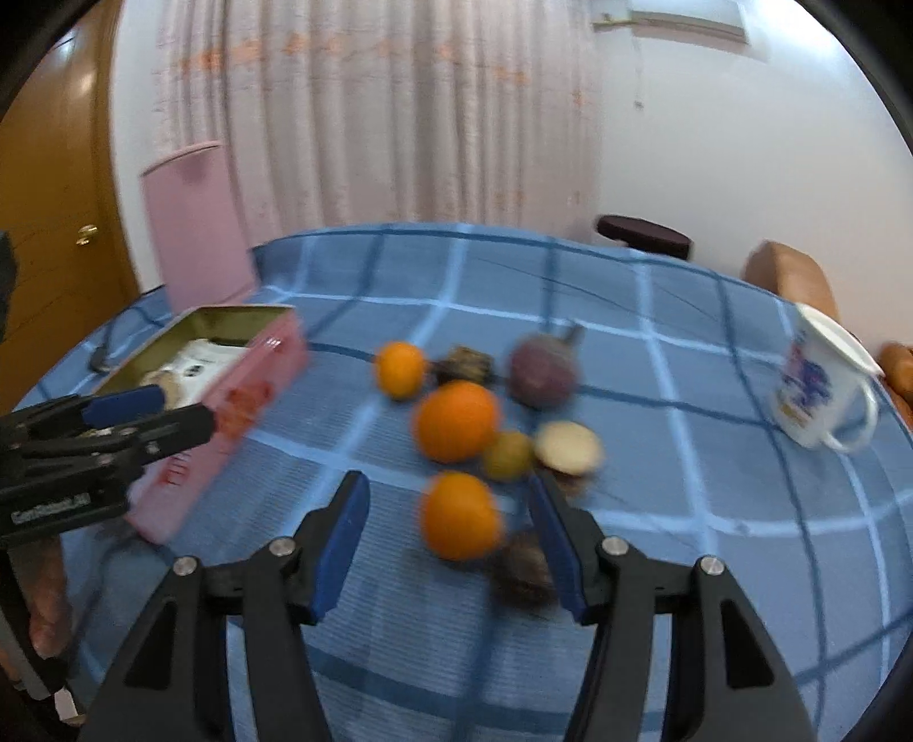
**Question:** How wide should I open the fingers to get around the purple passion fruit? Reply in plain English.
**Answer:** Roughly 4.4 centimetres.

